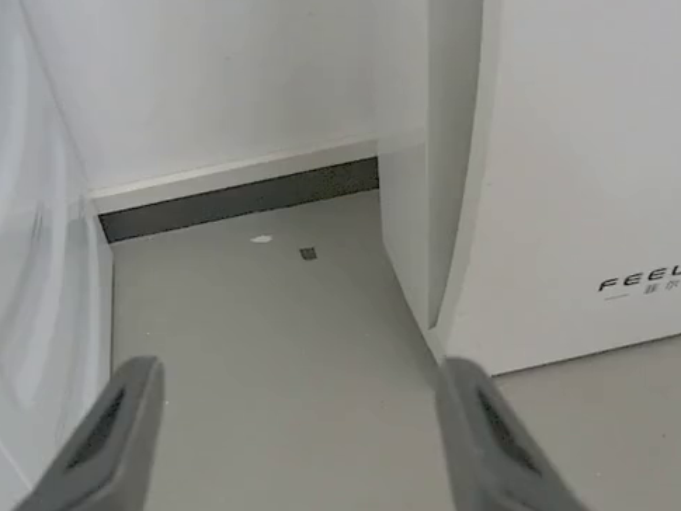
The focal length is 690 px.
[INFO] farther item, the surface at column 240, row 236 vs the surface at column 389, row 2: the surface at column 240, row 236
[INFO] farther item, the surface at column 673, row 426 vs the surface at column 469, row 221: the surface at column 673, row 426
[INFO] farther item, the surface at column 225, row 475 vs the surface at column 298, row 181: the surface at column 298, row 181
